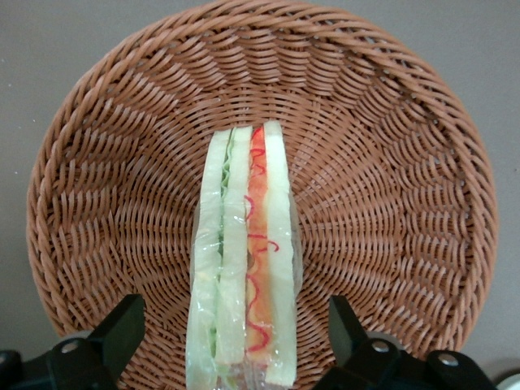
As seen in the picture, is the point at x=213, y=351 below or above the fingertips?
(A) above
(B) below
B
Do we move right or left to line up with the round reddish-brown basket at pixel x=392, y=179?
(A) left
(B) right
B
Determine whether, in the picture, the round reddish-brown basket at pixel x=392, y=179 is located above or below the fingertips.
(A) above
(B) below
A
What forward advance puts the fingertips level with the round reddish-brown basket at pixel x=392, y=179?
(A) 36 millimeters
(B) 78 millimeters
B
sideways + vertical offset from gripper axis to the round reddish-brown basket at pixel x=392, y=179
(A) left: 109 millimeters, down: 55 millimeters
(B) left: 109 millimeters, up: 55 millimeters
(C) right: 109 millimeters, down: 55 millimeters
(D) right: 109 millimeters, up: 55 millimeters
D
